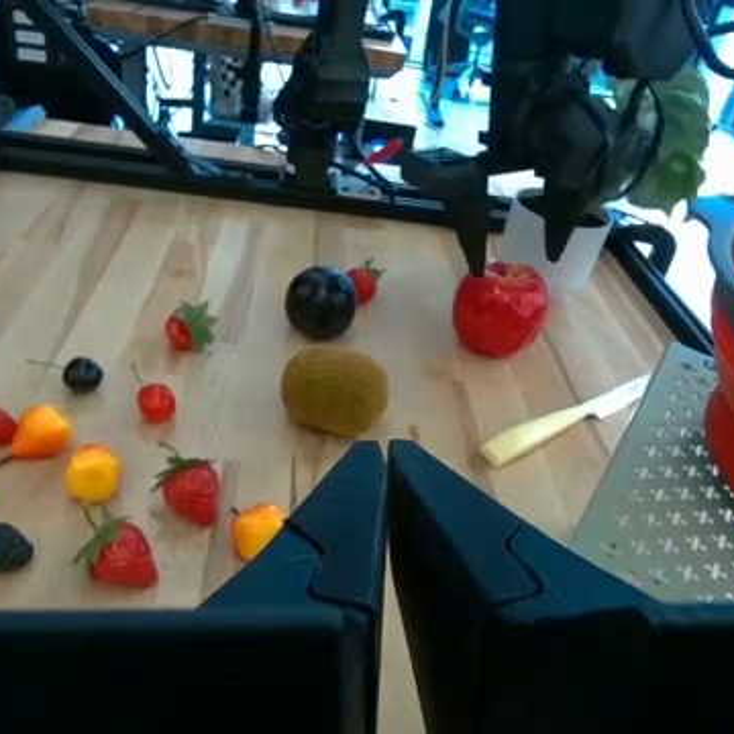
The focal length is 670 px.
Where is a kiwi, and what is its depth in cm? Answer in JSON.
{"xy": [335, 378], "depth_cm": 43.2}
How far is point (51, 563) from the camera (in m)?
0.342
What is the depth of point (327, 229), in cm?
72.0
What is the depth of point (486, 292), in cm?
52.6
